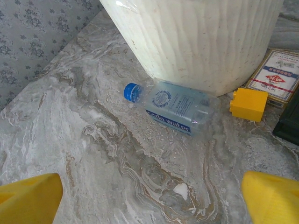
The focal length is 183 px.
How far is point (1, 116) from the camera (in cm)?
48.8
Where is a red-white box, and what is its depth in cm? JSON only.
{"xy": [276, 77], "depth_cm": 26.4}
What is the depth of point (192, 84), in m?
0.27
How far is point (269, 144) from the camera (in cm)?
24.1
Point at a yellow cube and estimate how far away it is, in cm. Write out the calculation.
Location: (248, 103)
Opposite edges: (244, 118), (251, 89)
Size in the image = √((251 - 244)² + (118 - 89)²) = 30 px
True size ≈ 4.3 cm
Depth = focal length · true size / size in the image = 183 · 4.3 / 30 = 26.2 cm
